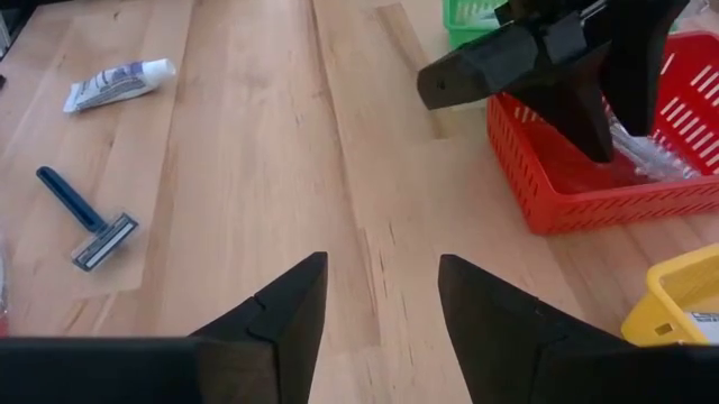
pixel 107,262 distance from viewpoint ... 23.2 centimetres
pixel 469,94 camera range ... 16.1 centimetres
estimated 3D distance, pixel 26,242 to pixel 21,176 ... 7.0 centimetres
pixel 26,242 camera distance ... 24.5 centimetres
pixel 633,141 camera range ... 24.4 centimetres
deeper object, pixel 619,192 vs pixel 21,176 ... pixel 21,176
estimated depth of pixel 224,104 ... 31.2 centimetres
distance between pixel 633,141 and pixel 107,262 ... 35.7 centimetres
